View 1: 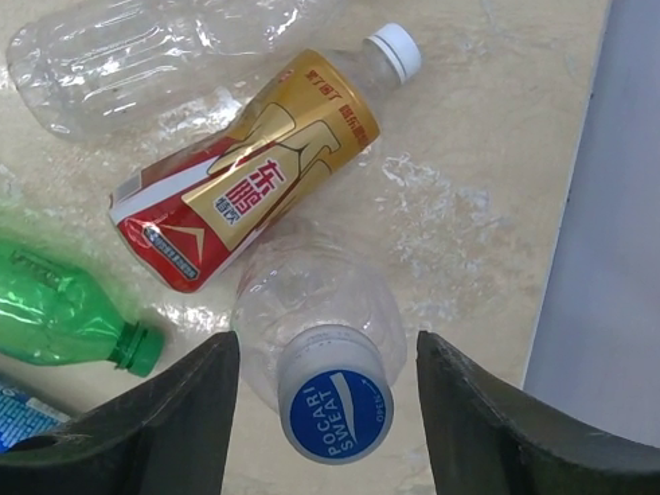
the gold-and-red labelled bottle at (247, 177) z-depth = 10.2 inches.
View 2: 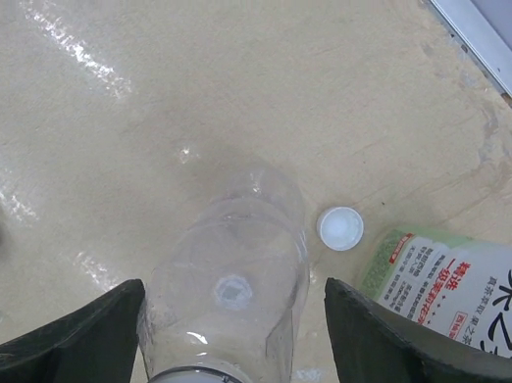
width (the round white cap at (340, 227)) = 1.3 inches.
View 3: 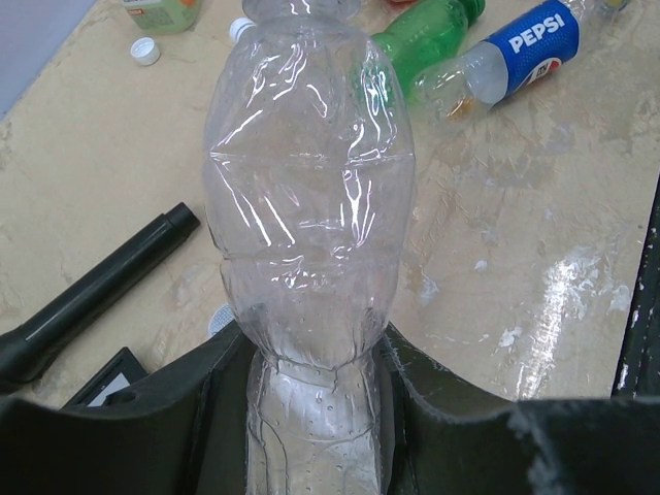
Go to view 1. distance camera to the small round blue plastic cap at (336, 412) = 5.2 inches.
